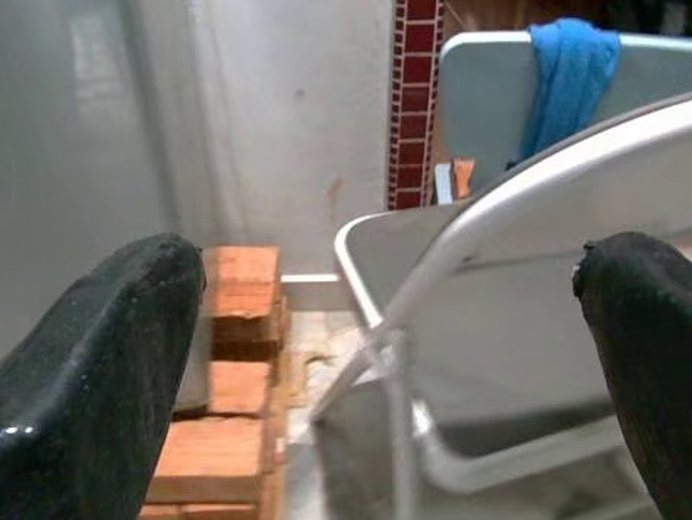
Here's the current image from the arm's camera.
Please report the distance between the lens and point x=544, y=199.
Options: 0.314 m | 0.156 m

0.314 m

Which is further off, point x=321, y=21 or point x=113, y=451?
Options: point x=321, y=21 | point x=113, y=451

point x=321, y=21

What's the distance to point x=312, y=440 from the camera position?
Options: 2.085 m | 0.989 m

0.989 m

How far is point x=483, y=194 from me, looking through this camera?
Options: 0.705 m | 0.334 m

0.334 m

Guess how far point x=397, y=362 is from the lens.
Options: 1.591 m | 0.280 m | 0.891 m | 0.499 m

0.499 m

Estimate the camera's range to point x=145, y=71.
Options: 0.056 m | 0.521 m | 0.248 m | 0.118 m

0.521 m

What is the direct line distance between point x=113, y=451 and point x=397, y=362?
Options: 0.056 m | 0.441 m | 0.111 m | 0.222 m

0.441 m

